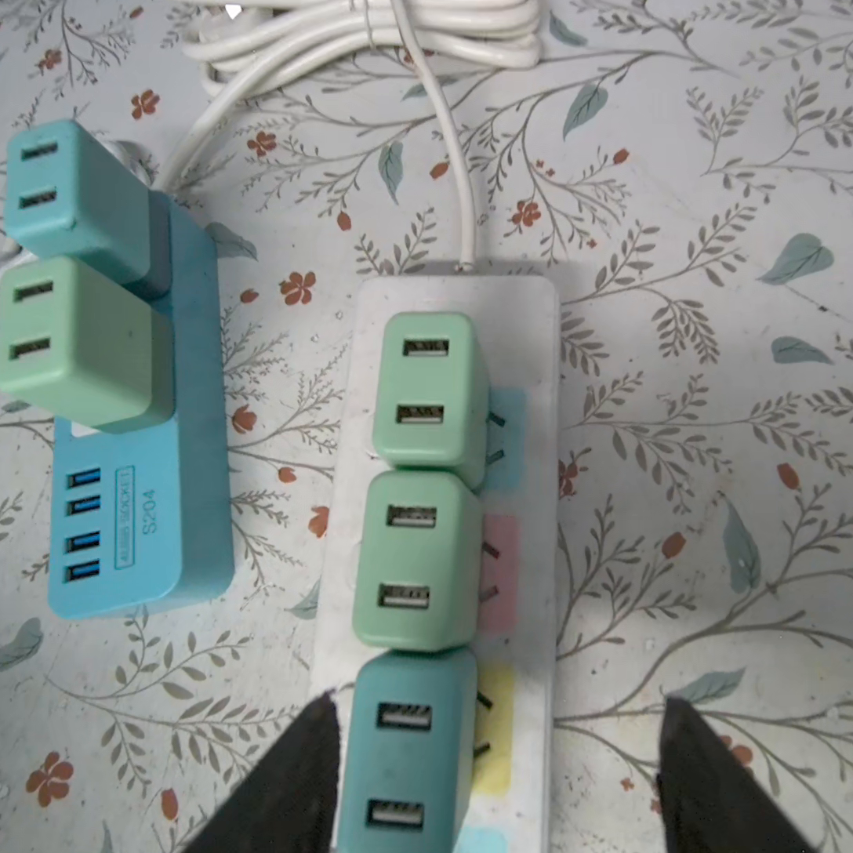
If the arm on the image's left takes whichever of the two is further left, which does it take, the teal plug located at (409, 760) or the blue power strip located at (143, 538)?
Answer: the blue power strip
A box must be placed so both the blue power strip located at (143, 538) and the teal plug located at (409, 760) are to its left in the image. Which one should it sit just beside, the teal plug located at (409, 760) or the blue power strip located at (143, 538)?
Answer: the teal plug
